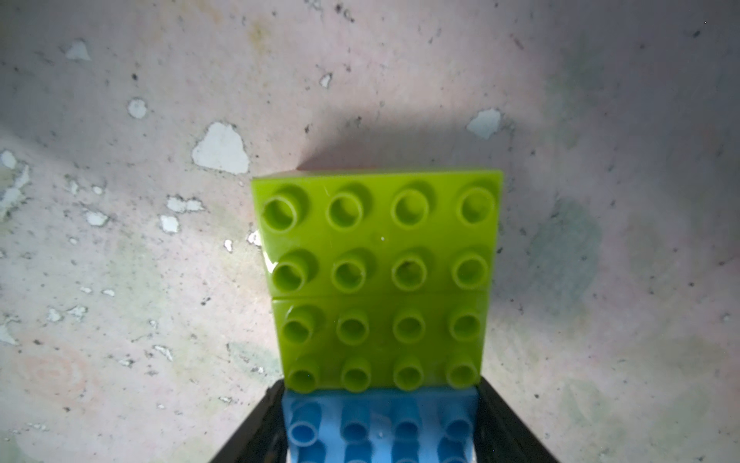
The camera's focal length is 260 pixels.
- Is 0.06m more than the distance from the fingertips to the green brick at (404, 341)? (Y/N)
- Y
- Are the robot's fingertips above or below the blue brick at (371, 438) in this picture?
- above
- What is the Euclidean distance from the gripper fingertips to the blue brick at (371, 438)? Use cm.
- roughly 1.5cm
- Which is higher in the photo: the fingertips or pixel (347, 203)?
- pixel (347, 203)
